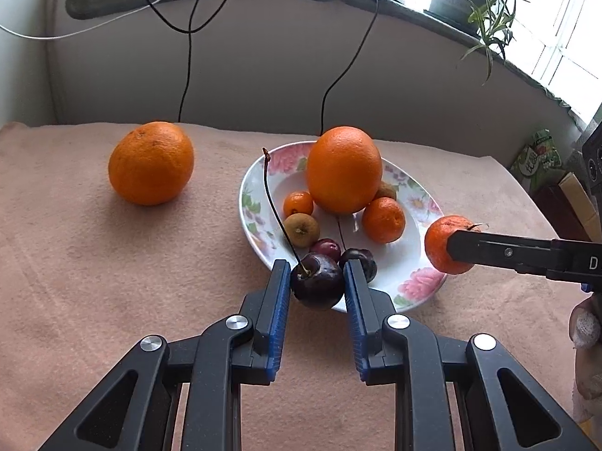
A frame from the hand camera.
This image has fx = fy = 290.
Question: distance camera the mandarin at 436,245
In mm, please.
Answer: 165

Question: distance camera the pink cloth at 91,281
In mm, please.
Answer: 143

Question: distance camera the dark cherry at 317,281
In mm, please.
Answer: 114

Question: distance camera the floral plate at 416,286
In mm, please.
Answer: 187

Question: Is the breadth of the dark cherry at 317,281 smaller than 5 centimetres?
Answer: yes

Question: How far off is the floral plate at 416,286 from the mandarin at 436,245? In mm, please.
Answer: 40

